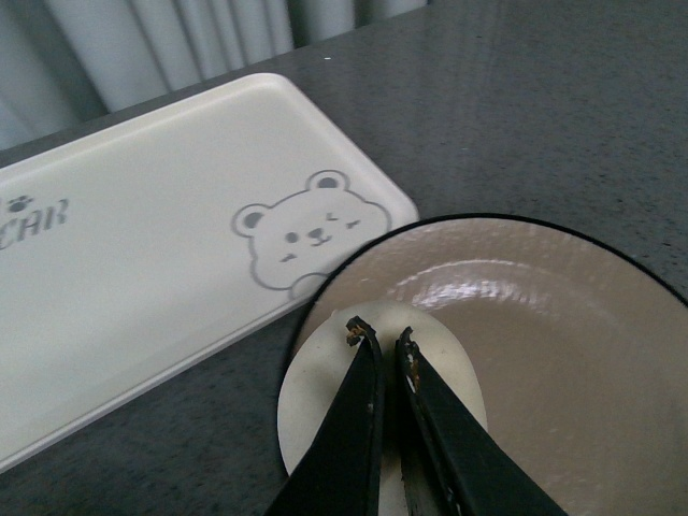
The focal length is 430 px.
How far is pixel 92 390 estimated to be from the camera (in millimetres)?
252

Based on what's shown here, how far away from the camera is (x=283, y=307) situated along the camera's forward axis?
0.28m

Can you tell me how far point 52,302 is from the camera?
0.29m

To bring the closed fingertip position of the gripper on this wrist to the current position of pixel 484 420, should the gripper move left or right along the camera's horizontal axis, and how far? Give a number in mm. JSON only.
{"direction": "right", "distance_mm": 25}

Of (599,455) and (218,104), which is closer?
(599,455)

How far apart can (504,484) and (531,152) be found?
353 mm

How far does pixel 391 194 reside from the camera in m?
0.33

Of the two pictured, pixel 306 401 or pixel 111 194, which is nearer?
pixel 306 401

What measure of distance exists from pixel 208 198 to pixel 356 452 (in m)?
0.32

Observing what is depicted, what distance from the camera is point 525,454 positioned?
20.9 centimetres

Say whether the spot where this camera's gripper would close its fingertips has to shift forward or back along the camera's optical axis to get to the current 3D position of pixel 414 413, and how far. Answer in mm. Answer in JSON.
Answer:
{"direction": "back", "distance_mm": 27}

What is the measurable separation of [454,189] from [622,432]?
0.657ft

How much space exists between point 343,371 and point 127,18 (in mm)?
420

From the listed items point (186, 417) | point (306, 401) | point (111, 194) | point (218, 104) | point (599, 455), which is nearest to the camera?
point (306, 401)

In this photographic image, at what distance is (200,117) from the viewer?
0.43m

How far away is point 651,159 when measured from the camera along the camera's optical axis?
34.7 centimetres

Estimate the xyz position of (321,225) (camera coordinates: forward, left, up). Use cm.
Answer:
(32.9, 1.7, 3.0)

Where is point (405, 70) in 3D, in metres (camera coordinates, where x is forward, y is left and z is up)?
(0.452, -0.066, 0.205)

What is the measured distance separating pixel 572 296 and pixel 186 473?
232mm

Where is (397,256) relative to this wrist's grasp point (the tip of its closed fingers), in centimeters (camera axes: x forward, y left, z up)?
(14.7, -2.2, 2.6)

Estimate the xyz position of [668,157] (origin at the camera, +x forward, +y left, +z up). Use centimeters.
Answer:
(34.8, -26.6, 8.7)

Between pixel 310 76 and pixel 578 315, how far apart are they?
0.36 m

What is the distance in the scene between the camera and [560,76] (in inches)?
16.80

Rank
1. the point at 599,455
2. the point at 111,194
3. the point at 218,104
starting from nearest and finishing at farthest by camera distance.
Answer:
the point at 599,455
the point at 111,194
the point at 218,104

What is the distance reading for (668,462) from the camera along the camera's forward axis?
0.19m

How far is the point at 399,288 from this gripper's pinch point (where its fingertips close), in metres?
0.15

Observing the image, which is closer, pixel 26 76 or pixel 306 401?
pixel 306 401
